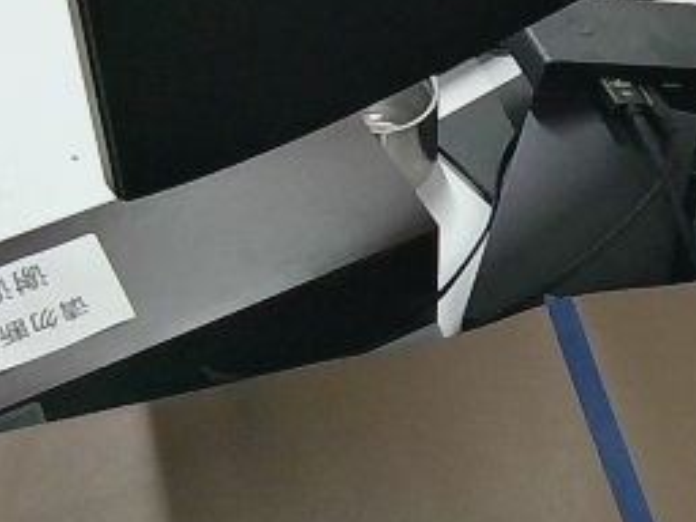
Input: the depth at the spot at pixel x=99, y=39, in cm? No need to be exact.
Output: Close to 39 cm.
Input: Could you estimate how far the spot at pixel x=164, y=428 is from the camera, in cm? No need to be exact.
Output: 43 cm.
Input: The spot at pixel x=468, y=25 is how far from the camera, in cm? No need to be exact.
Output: Depth: 49 cm.
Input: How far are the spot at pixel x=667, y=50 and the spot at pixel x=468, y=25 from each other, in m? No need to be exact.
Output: Estimated: 0.18 m.
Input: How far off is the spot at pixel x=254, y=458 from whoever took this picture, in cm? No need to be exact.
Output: 42 cm.
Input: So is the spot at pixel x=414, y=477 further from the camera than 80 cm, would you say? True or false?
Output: false
